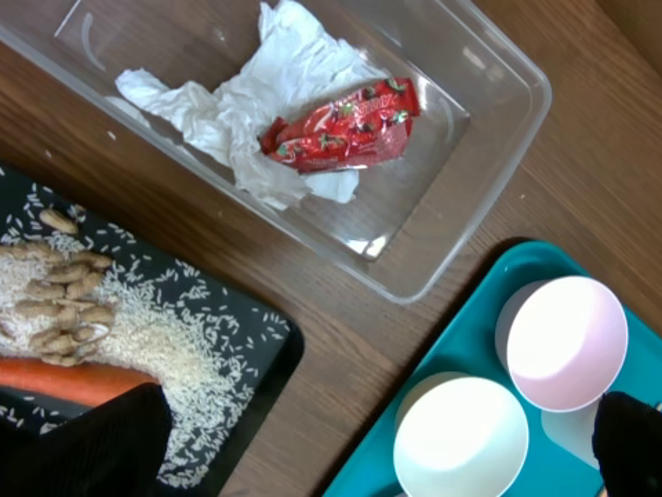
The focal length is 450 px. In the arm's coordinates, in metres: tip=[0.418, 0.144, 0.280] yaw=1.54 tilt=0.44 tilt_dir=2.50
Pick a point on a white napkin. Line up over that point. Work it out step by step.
White napkin: pixel (306, 66)
Going straight down, the gripper lands at: (291, 257)
Gap right in the picture ≈ 0.010 m
Gap up in the picture ≈ 0.144 m
Picture right, in the arm's axes = (cos(yaw), sin(yaw)) = (cos(1.54), sin(1.54)) = (0.031, 1.000)
Picture up, in the arm's axes = (-sin(yaw), cos(yaw)) = (-1.000, 0.031)
Move = gap right · picture right + gap up · picture up = 0.010 · (0.031, 1.000) + 0.144 · (-1.000, 0.031) = (-0.144, 0.014) m
Goal = tip + move = (0.418, 0.144) + (-0.144, 0.014) = (0.274, 0.158) m
Length of the move = √((-0.144)² + 0.014²) = 0.145 m
Lined up to begin with (within 0.02 m)? 0.145 ≥ 0.02, so no
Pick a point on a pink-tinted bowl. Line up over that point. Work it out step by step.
Pink-tinted bowl: pixel (567, 337)
Going straight down, the gripper lands at: (291, 257)
Gap right in the picture ≈ 0.257 m
Gap up in the picture ≈ -0.080 m
Picture right, in the arm's axes = (cos(yaw), sin(yaw)) = (cos(1.54), sin(1.54)) = (0.031, 1.000)
Picture up, in the arm's axes = (-sin(yaw), cos(yaw)) = (-1.000, 0.031)
Move = gap right · picture right + gap up · picture up = 0.257 · (0.031, 1.000) + (-0.080) · (-1.000, 0.031) = (0.088, 0.255) m
Goal = tip + move = (0.418, 0.144) + (0.088, 0.255) = (0.506, 0.399) m
Length of the move = √(0.088² + 0.255²) = 0.270 m
Lined up to begin with (within 0.02 m)? 0.270 ≥ 0.02, so no
